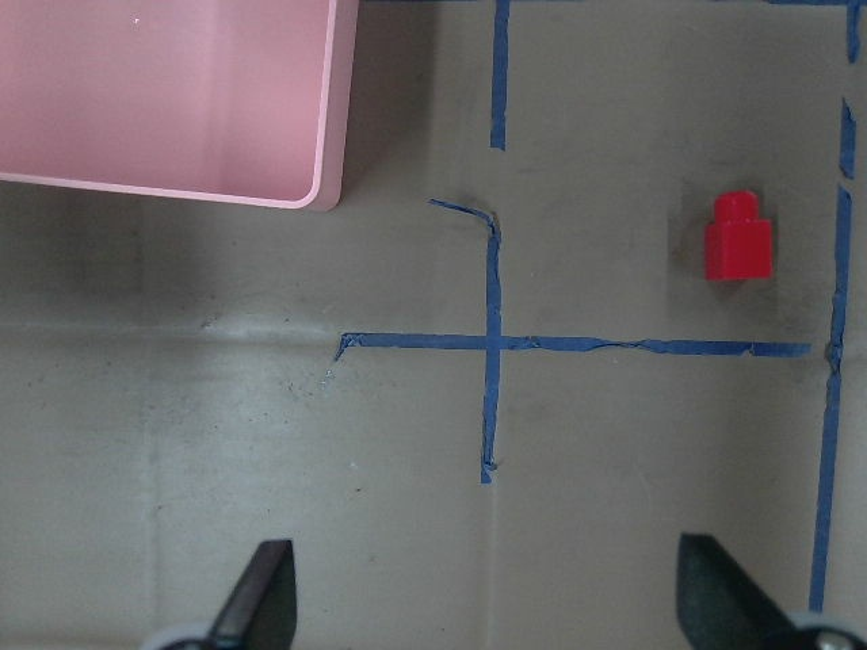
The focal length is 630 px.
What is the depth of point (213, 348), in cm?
45.4
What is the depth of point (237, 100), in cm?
43.9
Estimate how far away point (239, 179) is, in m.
0.443
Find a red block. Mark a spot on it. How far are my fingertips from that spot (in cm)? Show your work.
Where the fingertips would meet: pixel (482, 551), depth ≈ 16.0 cm
Red block: pixel (738, 240), depth ≈ 40.4 cm
Ahead = object depth − fingertip depth = 40.4 − 16.0 = 24.4 cm
Right of the fingertips ≈ 18.2 cm
Down from the fingertips ≈ -11.2 cm
Total distance = √(ahead² + right² + down²) = √(24.4² + 18.2² + (-11.2)²) = 32.4 cm
